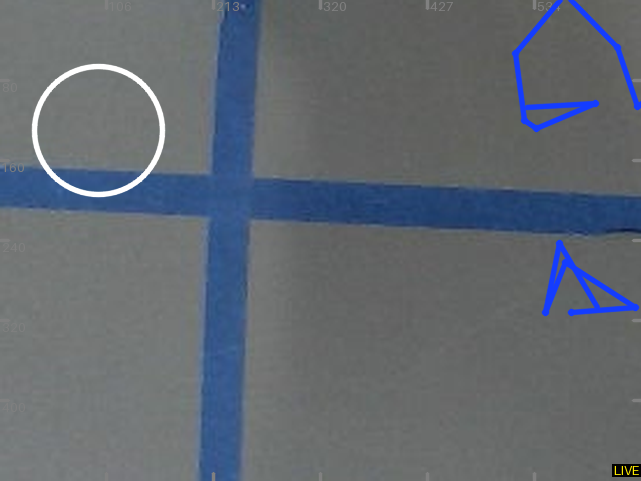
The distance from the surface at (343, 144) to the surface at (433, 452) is 8 cm.
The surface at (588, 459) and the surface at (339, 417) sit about 6 cm from each other.
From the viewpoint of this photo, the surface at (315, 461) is 26 cm away.
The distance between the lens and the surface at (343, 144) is 26 cm.
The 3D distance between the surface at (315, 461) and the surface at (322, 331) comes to 3 cm.
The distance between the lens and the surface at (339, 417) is 26 cm.
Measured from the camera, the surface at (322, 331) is 26 cm away.
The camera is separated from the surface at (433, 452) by 26 cm.
